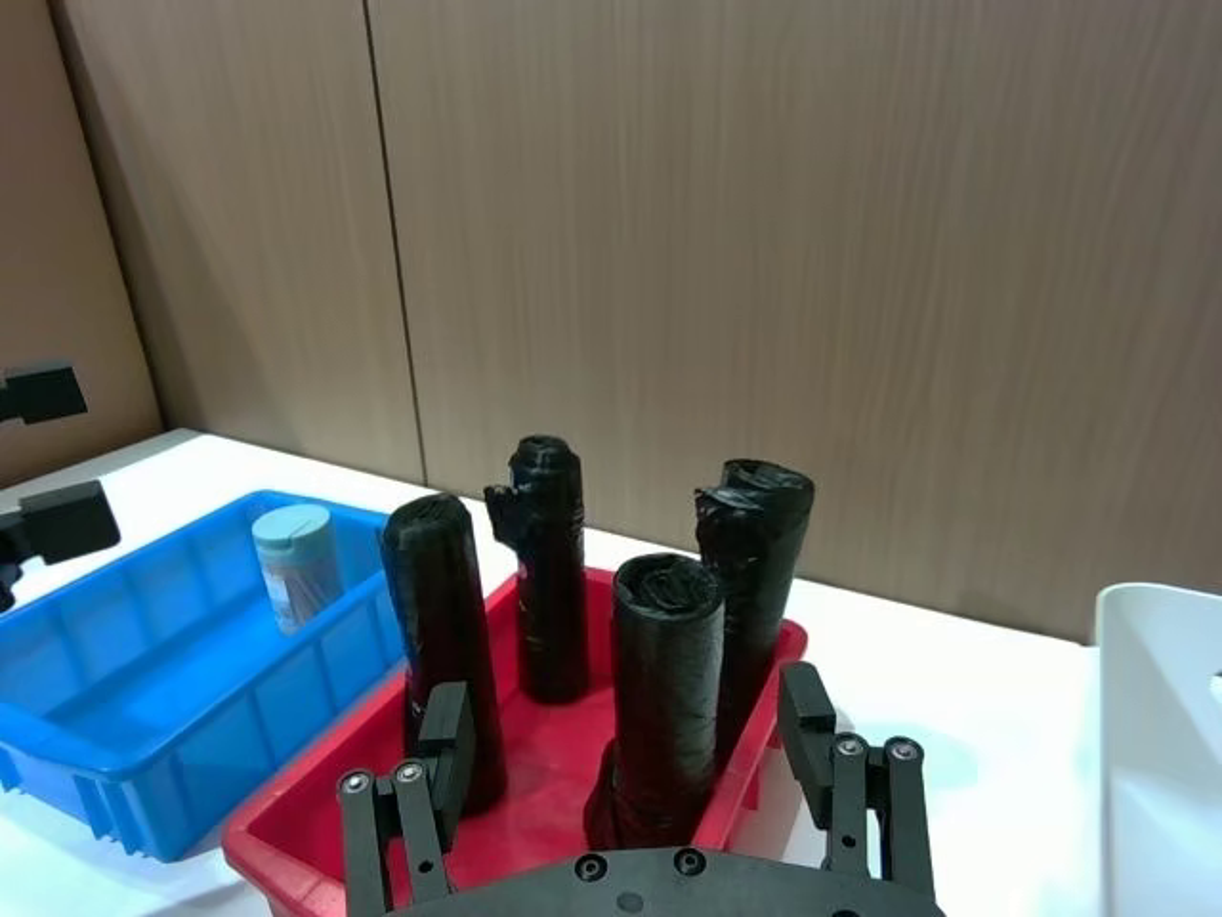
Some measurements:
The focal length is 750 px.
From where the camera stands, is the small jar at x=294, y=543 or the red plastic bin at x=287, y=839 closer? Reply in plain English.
It's the red plastic bin.
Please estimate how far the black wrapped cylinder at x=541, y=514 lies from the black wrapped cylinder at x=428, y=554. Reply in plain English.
About 0.093 meters.
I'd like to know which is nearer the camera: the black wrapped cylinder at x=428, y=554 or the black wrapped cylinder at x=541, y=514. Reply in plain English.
The black wrapped cylinder at x=428, y=554, by the look of it.
